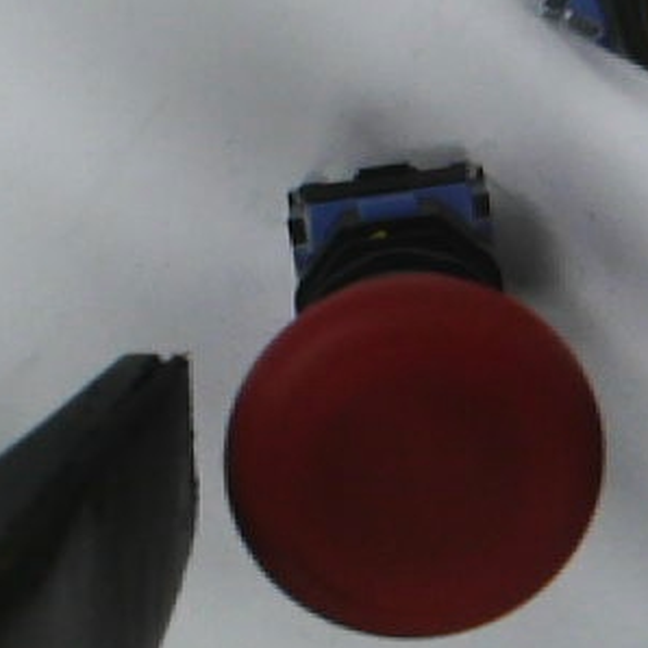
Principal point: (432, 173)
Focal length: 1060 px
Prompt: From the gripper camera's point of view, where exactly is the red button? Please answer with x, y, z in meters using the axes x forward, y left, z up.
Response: (0.106, 0.001, -0.027)

